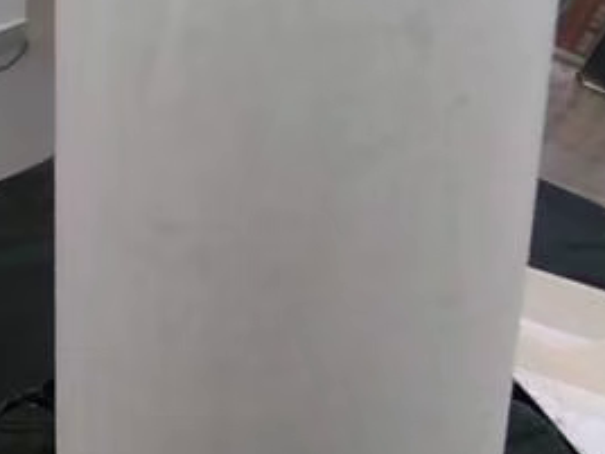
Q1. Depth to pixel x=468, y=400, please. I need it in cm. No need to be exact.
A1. 6 cm

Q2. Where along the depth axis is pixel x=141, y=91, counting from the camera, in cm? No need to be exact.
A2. 6 cm

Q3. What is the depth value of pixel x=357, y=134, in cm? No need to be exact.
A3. 6 cm

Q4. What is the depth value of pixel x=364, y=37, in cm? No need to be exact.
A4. 6 cm

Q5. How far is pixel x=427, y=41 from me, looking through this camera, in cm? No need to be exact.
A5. 6 cm

